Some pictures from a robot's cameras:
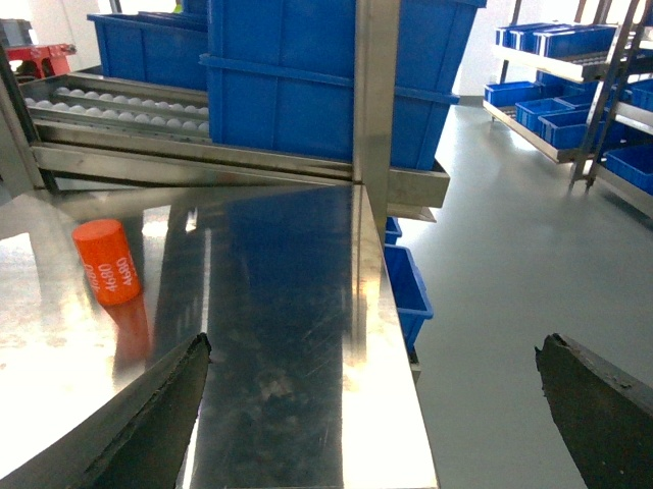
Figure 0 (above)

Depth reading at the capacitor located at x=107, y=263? 41.8 centimeters
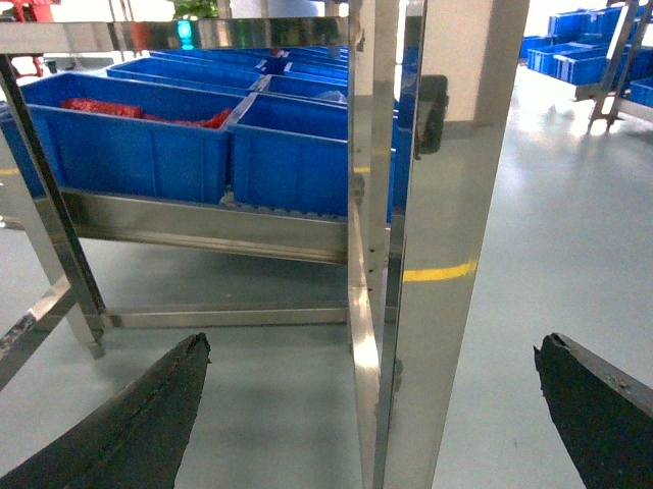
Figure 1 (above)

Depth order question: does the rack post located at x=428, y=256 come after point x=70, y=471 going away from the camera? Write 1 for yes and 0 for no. 1
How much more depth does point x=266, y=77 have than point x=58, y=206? 63.5 centimeters
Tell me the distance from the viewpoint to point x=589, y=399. 8.1 centimeters
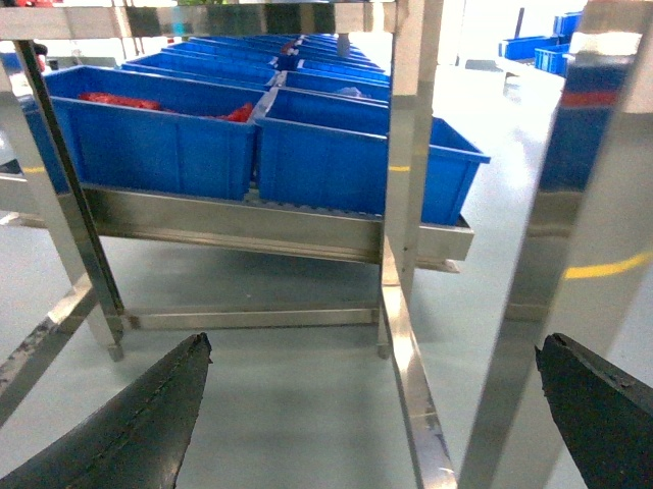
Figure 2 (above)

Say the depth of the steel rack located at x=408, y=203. 71.0 centimeters
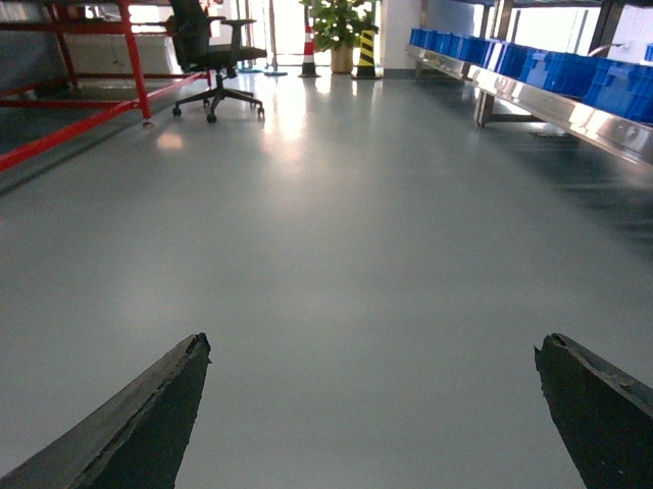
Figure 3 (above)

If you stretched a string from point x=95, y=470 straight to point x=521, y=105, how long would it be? 209.3 centimeters
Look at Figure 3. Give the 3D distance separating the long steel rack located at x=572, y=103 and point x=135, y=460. 177.0 centimeters
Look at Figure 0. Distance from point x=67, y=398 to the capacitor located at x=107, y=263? 13.9 centimeters
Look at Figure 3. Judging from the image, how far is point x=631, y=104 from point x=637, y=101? 2.2 centimeters
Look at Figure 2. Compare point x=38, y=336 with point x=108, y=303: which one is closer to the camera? point x=38, y=336
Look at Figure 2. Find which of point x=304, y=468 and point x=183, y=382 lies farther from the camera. point x=304, y=468
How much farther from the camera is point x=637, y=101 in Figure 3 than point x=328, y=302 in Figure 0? 80.4 centimeters
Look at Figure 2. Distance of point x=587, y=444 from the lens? 8.3 centimeters
